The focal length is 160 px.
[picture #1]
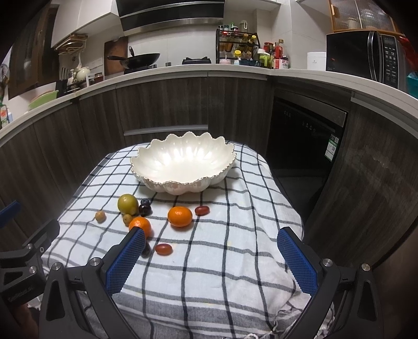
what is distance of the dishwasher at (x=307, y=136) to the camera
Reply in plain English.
In this image, the depth of the dishwasher at (x=307, y=136) is roughly 55.5 centimetres.
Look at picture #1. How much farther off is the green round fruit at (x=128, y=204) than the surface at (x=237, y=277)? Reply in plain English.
Relative to the camera, the green round fruit at (x=128, y=204) is deeper than the surface at (x=237, y=277) by 8.9 centimetres.
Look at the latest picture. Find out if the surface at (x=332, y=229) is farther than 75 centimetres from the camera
No
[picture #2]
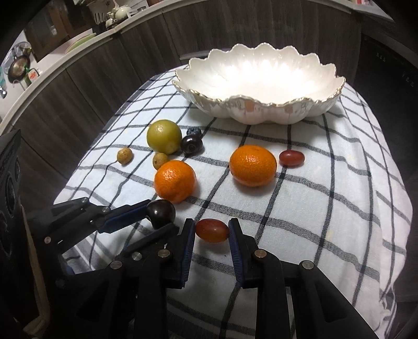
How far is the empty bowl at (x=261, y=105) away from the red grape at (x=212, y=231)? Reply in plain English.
The actual distance between the empty bowl at (x=261, y=105) and the red grape at (x=212, y=231) is close to 12.4 centimetres.
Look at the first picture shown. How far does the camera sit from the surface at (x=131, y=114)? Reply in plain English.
The surface at (x=131, y=114) appears at a camera distance of 88.4 centimetres.
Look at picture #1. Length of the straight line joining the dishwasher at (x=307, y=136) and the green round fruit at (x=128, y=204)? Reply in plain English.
The distance of the dishwasher at (x=307, y=136) from the green round fruit at (x=128, y=204) is about 66.1 centimetres.
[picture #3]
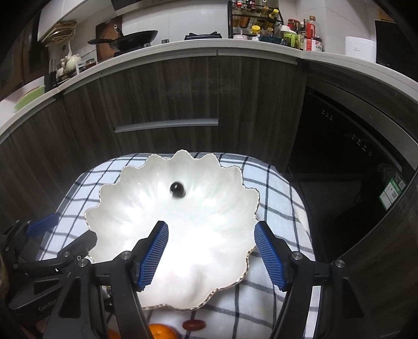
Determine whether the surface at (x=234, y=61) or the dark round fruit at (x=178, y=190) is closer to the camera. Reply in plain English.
Weighing the surface at (x=234, y=61) against the dark round fruit at (x=178, y=190) for camera distance, the nearer is the dark round fruit at (x=178, y=190).
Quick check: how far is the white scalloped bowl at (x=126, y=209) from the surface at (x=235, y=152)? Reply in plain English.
The direct distance between the white scalloped bowl at (x=126, y=209) and the surface at (x=235, y=152) works out to 68.0 centimetres.
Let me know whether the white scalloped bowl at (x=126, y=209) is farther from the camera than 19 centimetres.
Yes
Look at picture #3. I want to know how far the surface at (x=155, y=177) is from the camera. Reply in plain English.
The surface at (x=155, y=177) is at a depth of 31.5 centimetres.
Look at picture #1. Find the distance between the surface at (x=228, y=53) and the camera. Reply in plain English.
From the look of it, the surface at (x=228, y=53) is 105.0 centimetres from the camera.
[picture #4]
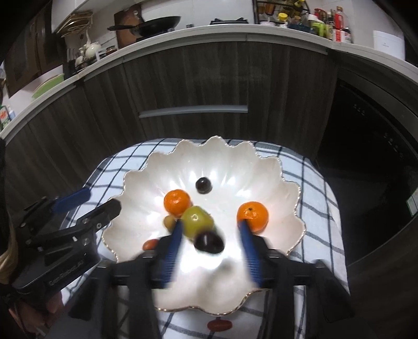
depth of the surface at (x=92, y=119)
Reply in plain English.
In this image, the depth of the surface at (x=92, y=119) is roughly 79.4 centimetres.
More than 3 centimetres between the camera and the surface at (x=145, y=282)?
Yes
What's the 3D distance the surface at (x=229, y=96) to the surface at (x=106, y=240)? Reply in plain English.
The Euclidean distance from the surface at (x=229, y=96) to the surface at (x=106, y=240) measures 69.4 centimetres.
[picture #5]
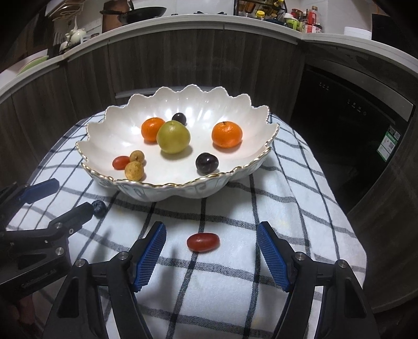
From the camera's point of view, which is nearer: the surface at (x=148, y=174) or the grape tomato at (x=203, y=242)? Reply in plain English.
For the surface at (x=148, y=174) versus the grape tomato at (x=203, y=242), closer to the camera is the grape tomato at (x=203, y=242).
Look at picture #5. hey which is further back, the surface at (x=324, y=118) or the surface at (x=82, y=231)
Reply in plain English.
When the surface at (x=324, y=118) and the surface at (x=82, y=231) are compared by camera distance, the farther is the surface at (x=324, y=118).
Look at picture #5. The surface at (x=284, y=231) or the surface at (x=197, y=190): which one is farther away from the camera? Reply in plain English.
Comparing the surface at (x=197, y=190) and the surface at (x=284, y=231), the more distant object is the surface at (x=284, y=231).
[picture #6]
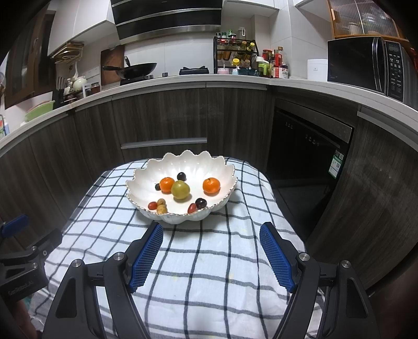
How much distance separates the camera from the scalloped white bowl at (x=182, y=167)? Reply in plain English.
The distance between the camera and the scalloped white bowl at (x=182, y=167) comes out to 50.2 centimetres.
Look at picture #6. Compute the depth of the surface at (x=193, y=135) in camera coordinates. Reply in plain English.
The distance between the lens and the surface at (x=193, y=135) is 94.5 centimetres.
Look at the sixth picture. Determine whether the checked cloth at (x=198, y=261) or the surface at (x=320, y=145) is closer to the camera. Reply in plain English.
Comparing the checked cloth at (x=198, y=261) and the surface at (x=320, y=145), the smaller distance from the camera belongs to the checked cloth at (x=198, y=261).
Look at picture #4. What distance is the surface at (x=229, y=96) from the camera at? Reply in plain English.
The depth of the surface at (x=229, y=96) is 65.1 centimetres.
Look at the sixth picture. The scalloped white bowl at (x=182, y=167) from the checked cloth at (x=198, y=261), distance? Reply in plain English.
The checked cloth at (x=198, y=261) lies at a distance from the scalloped white bowl at (x=182, y=167) of about 30.8 centimetres.
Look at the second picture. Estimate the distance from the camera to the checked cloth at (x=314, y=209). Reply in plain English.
The image puts the checked cloth at (x=314, y=209) at a depth of 13.4 centimetres.
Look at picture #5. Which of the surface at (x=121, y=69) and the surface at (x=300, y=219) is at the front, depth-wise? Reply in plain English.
Between the surface at (x=121, y=69) and the surface at (x=300, y=219), the one that comes first in depth is the surface at (x=300, y=219).
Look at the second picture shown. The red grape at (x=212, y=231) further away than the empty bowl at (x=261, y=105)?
No
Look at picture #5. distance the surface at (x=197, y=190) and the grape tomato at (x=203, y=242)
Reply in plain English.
As the crow flies, the surface at (x=197, y=190) to the grape tomato at (x=203, y=242) is 4.8 centimetres.
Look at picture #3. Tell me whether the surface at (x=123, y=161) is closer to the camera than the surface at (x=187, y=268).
No
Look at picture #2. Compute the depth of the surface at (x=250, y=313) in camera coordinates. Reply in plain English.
Relative to the camera, the surface at (x=250, y=313) sits at a depth of 9.8 centimetres.
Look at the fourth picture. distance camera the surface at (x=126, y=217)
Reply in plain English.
From where the picture was taken, the surface at (x=126, y=217) is about 23.0 centimetres away.
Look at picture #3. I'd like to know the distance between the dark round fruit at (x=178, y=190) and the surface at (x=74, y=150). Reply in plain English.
Straight-line distance, the dark round fruit at (x=178, y=190) to the surface at (x=74, y=150): 100.8 centimetres.
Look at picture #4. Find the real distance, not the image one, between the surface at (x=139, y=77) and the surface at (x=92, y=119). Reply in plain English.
The straight-line distance between the surface at (x=139, y=77) and the surface at (x=92, y=119) is 48.1 centimetres.
